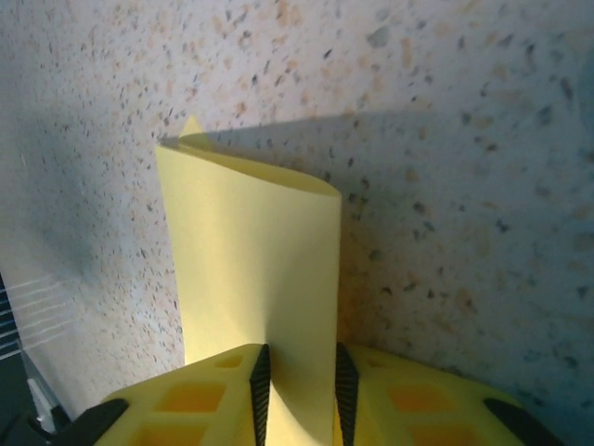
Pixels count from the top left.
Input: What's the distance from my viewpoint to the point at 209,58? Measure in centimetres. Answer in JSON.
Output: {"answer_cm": 10.2}
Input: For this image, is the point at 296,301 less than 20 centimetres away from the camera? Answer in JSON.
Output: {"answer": true}
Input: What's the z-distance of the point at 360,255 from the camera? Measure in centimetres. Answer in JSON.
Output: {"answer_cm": 8.3}
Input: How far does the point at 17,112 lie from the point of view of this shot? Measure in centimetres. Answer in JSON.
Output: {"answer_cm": 25.9}
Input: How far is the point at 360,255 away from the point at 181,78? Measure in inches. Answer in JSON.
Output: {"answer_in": 3.1}
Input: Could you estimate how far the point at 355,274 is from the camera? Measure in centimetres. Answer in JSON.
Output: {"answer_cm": 8.5}
